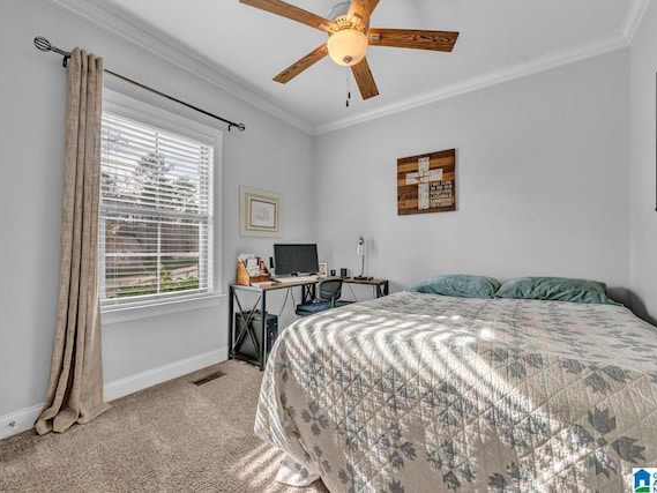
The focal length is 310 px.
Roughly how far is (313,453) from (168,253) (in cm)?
203

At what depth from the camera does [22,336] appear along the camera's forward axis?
1899 mm

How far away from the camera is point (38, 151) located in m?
1.96

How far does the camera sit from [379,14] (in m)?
2.22

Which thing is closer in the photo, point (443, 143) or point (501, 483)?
point (501, 483)

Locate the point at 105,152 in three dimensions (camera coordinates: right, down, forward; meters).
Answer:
(-1.65, -0.69, 2.33)

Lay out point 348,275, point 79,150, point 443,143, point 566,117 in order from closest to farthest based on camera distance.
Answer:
point 79,150 < point 566,117 < point 443,143 < point 348,275

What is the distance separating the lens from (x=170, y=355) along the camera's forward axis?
270cm

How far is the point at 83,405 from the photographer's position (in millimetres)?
2020

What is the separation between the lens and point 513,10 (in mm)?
2201

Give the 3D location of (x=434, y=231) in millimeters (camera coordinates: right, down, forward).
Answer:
(1140, -161, 3367)

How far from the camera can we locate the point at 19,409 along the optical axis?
1.89 m

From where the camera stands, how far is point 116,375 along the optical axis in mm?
2332

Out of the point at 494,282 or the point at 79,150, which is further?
the point at 494,282

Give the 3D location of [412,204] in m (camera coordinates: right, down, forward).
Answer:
(0.94, -0.46, 3.48)

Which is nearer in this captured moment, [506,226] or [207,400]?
[207,400]

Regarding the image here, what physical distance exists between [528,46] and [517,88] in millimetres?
379

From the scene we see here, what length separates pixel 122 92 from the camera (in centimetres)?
239

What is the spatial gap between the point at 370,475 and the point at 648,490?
0.86 m

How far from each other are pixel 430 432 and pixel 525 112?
9.72 ft

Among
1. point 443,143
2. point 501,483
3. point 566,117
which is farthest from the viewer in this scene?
point 443,143

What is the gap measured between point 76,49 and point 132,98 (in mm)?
423

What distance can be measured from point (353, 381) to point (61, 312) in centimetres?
188
